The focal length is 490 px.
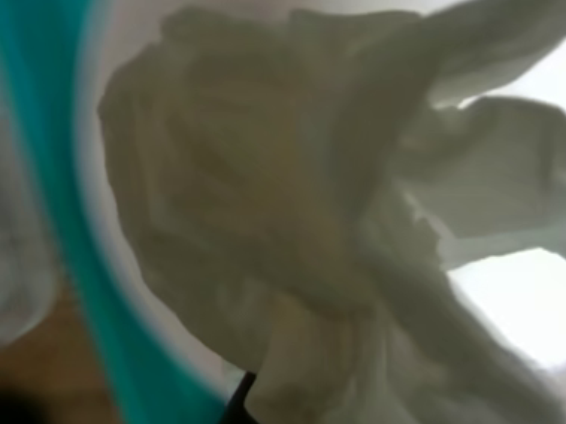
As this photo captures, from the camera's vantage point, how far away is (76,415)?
19.8 centimetres

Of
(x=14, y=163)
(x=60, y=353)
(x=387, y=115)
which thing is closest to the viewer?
(x=387, y=115)

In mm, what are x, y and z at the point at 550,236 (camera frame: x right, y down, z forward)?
(78, 7, 139)

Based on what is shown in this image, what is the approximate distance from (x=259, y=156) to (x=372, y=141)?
2.7cm

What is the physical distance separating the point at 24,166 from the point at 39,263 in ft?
0.112

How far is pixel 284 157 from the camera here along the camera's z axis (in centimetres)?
11.3

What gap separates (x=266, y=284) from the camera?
0.385ft

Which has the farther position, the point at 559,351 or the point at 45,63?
the point at 559,351

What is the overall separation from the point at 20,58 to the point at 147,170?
4.3 cm

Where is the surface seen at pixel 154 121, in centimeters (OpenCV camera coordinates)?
(-3.2, -2.3, 12.2)

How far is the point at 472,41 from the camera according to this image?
0.115 meters

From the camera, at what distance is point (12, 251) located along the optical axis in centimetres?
15.6

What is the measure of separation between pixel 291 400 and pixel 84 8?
0.111 m

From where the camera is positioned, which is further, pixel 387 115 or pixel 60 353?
pixel 60 353

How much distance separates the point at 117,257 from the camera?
0.485 ft

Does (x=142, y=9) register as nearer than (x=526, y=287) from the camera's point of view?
Yes

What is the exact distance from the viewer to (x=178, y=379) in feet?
0.594

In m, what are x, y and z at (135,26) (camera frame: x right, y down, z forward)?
(-0.036, -0.046, 0.119)

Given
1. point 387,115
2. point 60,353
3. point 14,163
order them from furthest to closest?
point 60,353 > point 14,163 > point 387,115

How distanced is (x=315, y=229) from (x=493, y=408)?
7.4 centimetres

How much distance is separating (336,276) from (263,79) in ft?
0.167

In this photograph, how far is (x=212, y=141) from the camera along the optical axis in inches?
4.59

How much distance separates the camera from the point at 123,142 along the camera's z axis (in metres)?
0.127
